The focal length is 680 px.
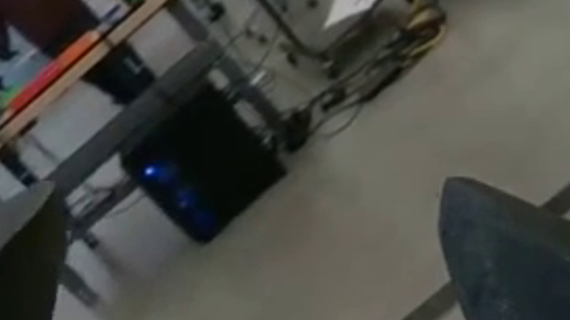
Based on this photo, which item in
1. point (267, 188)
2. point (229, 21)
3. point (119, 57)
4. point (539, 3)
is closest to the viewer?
point (539, 3)

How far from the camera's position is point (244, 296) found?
7.786ft

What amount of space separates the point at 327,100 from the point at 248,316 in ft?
3.73

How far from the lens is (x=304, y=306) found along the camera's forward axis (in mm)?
2132

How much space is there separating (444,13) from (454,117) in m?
0.81

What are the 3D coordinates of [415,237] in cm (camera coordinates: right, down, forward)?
(37.0, 22.2, 205.2)

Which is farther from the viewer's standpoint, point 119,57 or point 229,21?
point 229,21

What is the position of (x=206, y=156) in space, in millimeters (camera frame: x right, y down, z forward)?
(-323, -15, 2761)

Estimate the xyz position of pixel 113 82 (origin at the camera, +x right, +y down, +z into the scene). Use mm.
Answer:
(-835, -378, 3211)

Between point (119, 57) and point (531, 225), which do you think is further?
point (119, 57)

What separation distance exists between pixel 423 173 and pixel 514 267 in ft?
7.26

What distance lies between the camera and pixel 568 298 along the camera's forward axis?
8.2 cm

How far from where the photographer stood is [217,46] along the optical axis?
9.331 feet

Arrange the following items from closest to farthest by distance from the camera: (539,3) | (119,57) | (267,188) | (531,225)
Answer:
1. (531,225)
2. (539,3)
3. (267,188)
4. (119,57)

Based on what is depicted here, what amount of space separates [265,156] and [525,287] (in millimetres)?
2738

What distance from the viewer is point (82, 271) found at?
344.7 cm

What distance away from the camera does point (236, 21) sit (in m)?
3.79

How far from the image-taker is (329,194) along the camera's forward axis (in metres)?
2.54

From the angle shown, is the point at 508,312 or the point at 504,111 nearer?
the point at 508,312

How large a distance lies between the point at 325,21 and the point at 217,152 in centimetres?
102.8

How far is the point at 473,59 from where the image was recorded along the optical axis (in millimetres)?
2609

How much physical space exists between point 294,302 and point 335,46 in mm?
1477

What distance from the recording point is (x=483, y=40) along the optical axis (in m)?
2.67
